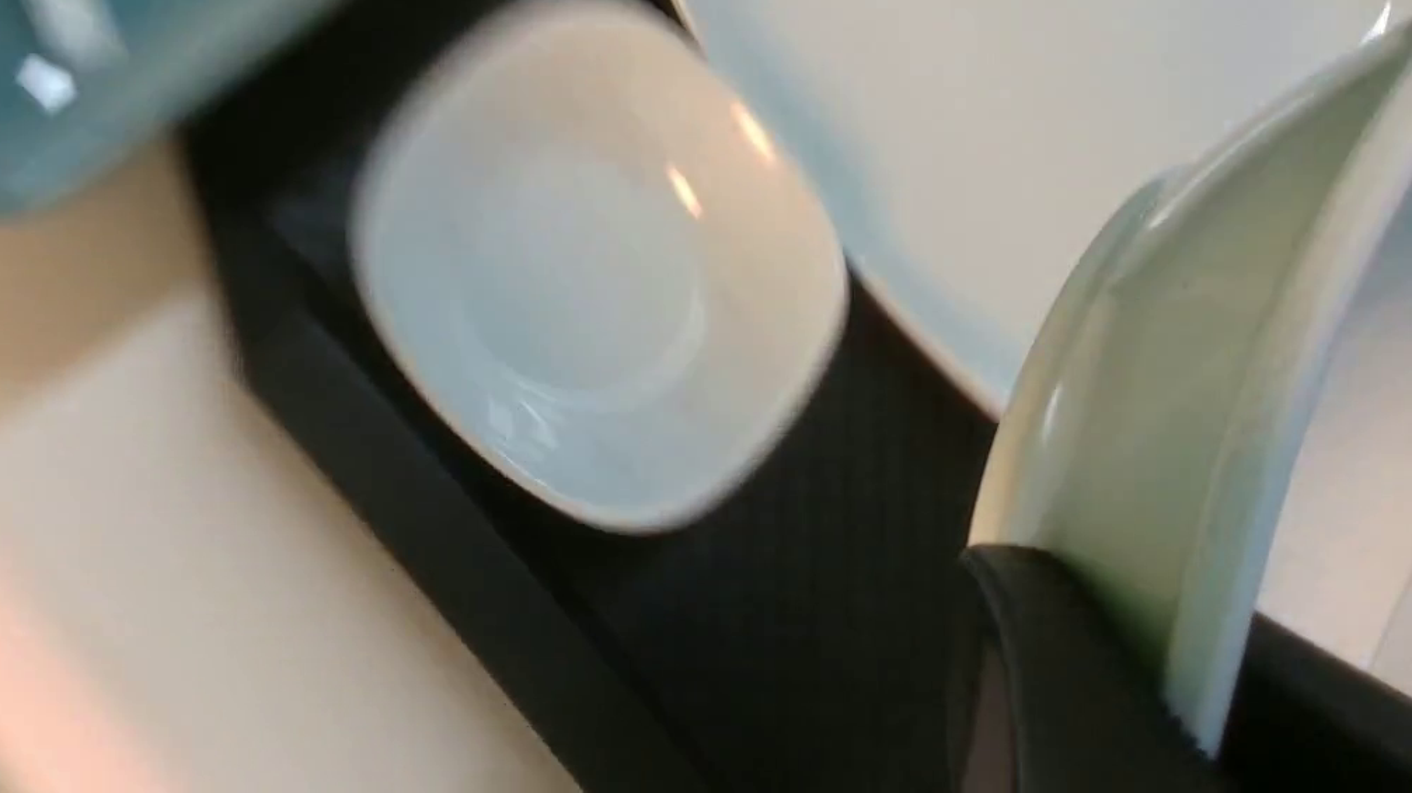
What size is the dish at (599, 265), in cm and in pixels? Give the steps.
Real size ≈ 14.2 cm
Edges: (425, 77), (765, 452)
Size in pixels = √((765 - 425)² + (452 - 77)²) = 506 px
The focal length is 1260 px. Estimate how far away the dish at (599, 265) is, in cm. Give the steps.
Distance from the camera = focal length · real size / size in pixels = 1260 · 14.2 / 506 = 35.4 cm
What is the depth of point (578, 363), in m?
0.357
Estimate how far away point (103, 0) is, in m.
0.333
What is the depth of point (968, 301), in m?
0.398
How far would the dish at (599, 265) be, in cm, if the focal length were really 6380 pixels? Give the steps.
Distance from the camera = focal length · real size / size in pixels = 6380 · 14.2 / 506 = 179.0 cm
